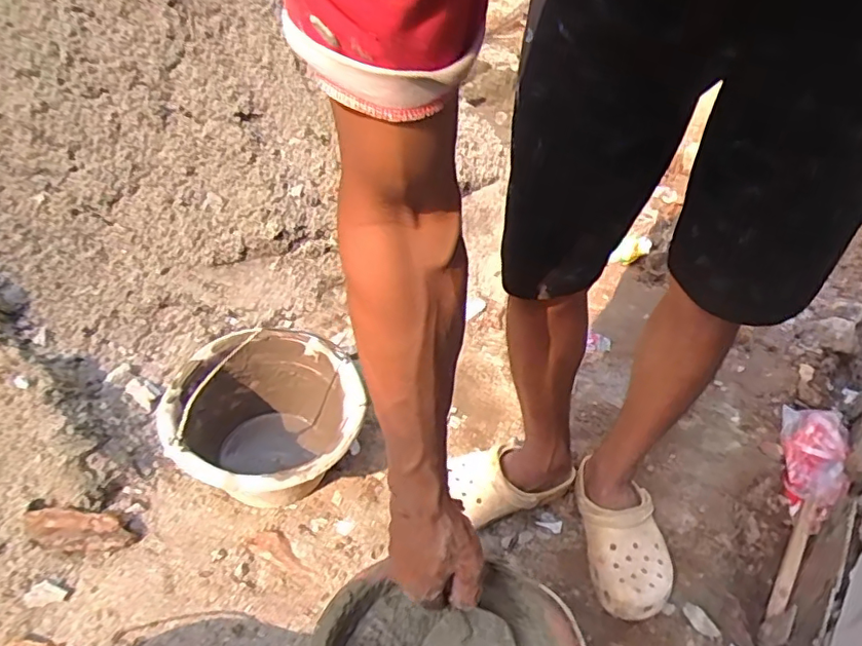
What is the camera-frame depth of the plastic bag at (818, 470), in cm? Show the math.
Edge pixels: (814, 408), (814, 533)
True span across the view: about 21.8 cm
Span in the image = 533 - 408 = 125 px
Focal length: about 570 px
Distance from the camera = focal length * true span / span in the image = 570 * 21.8 / 125 = 99.4 cm
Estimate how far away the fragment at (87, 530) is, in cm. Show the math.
Edge pixels: (23, 526), (137, 537)
True span across the view: about 14.4 cm
Span in the image = sqrt((137 - 23)^2 + (537 - 526)^2) = 115 px
Distance from the camera = focal length * true span / span in the image = 570 * 14.4 / 115 = 71.4 cm
